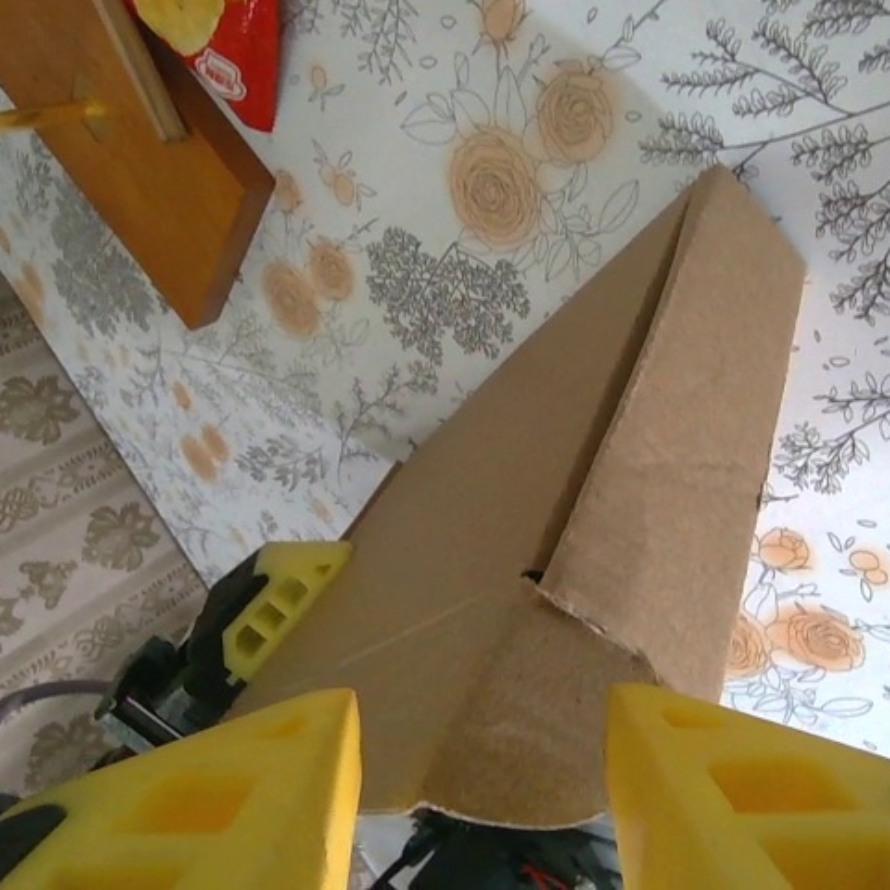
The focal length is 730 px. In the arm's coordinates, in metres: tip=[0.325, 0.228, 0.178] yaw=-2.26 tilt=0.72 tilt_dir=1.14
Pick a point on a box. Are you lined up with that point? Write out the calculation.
Box: at (655, 483)
Where the gripper would land, going straight down: (606, 588)
Error right in the image: about -0.008 m, after correcting for the viewing angle (in raw pixels, the point is right of the landing spot)
Error up in the image: about 0.000 m
Image right, in the arm's axes = (cos(yaw), sin(yaw)) = (cos(-2.26), sin(-2.26)) = (-0.636, -0.772)
Image up, in the arm's axes = (-sin(yaw), cos(yaw)) = (0.772, -0.636)
Move = error right * image right + error up * image up = -0.008 * (-0.636, -0.772) + 0.000 * (0.772, -0.636) = (0.005, 0.006) m
New position = tip + move = (0.325, 0.228) + (0.005, 0.006) = (0.330, 0.234) m
Distance to move = sqrt(0.005^2 + 0.006^2) = 0.008 m
Lined up (within 0.02 m)? 0.008 < 0.02, so yes
